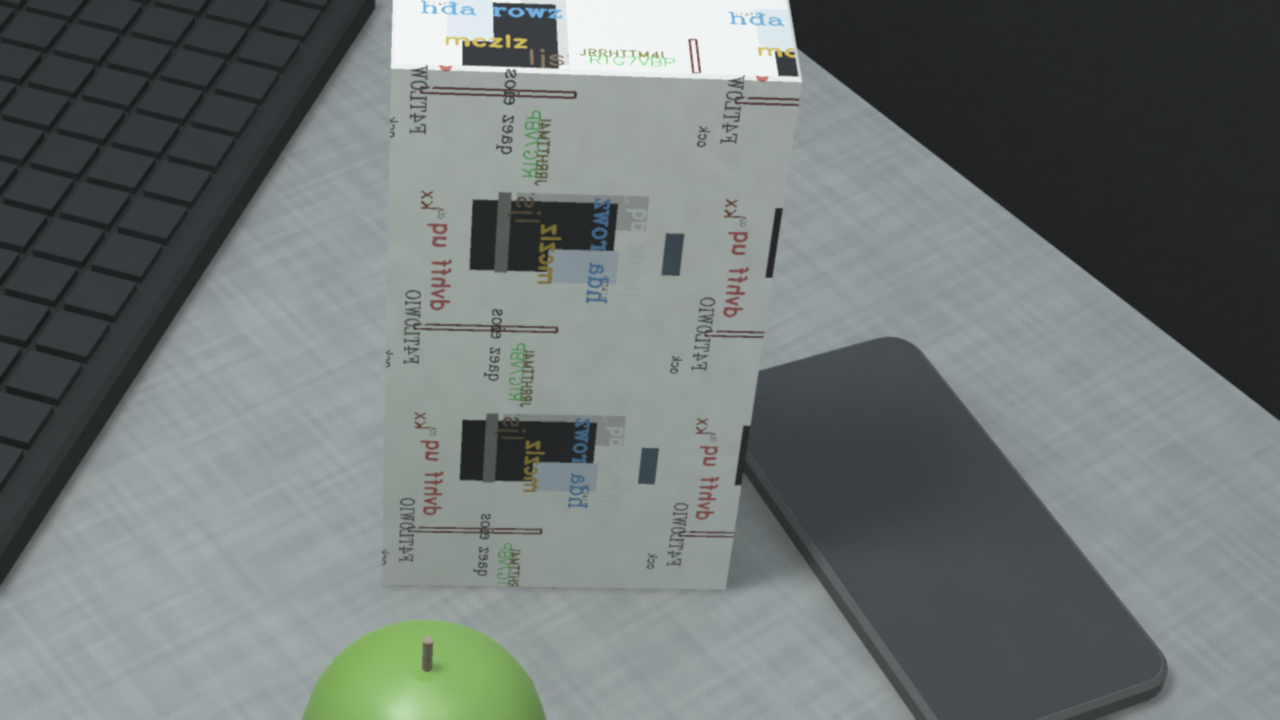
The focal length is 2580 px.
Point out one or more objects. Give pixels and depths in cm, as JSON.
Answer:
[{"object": "phone", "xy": [939, 544], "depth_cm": 73.1}]

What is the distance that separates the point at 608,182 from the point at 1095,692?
0.654 feet

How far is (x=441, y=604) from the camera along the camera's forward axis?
2.331 feet

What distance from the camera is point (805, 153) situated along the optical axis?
873 millimetres

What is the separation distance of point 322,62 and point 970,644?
0.312 meters

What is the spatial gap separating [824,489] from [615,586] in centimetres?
7.0

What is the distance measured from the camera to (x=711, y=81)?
602 mm

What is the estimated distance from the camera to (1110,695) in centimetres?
69.5

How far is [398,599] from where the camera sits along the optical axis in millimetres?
710

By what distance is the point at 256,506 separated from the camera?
2.402 feet

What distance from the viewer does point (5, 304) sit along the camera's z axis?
2.496 feet

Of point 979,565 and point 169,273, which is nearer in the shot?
point 979,565

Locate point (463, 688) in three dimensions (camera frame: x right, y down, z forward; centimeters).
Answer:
(-4.2, 7.8, 61.7)

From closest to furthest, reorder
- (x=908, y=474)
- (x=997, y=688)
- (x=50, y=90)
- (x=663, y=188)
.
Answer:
1. (x=663, y=188)
2. (x=997, y=688)
3. (x=908, y=474)
4. (x=50, y=90)

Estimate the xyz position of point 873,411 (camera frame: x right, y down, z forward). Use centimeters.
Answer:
(7.0, 1.5, 77.0)

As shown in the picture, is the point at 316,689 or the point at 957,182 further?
the point at 957,182

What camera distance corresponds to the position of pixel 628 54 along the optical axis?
60.5 centimetres

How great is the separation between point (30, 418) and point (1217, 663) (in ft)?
1.111
